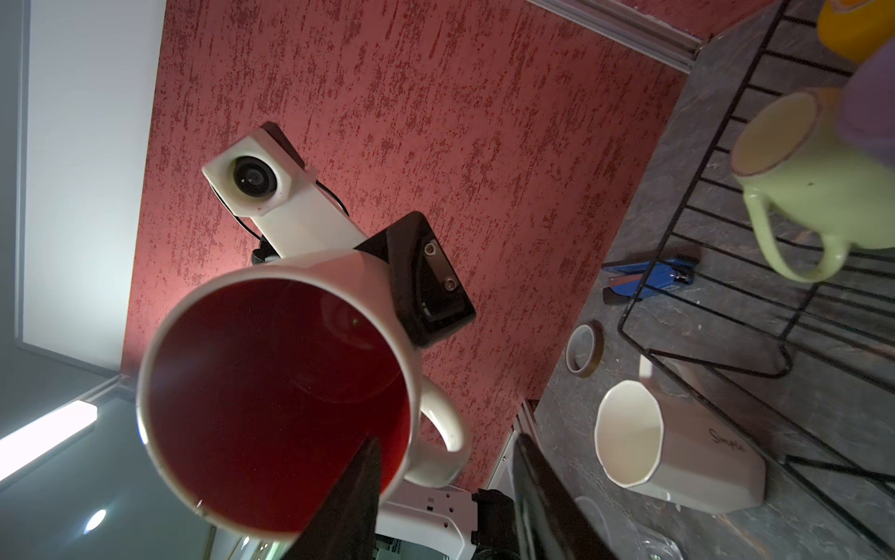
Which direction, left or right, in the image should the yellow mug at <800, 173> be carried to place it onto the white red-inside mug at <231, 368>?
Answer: left
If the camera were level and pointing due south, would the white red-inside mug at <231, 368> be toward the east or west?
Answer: east
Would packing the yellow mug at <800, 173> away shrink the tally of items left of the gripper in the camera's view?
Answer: no
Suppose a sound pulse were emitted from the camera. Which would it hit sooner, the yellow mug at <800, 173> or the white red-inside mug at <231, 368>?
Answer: the white red-inside mug
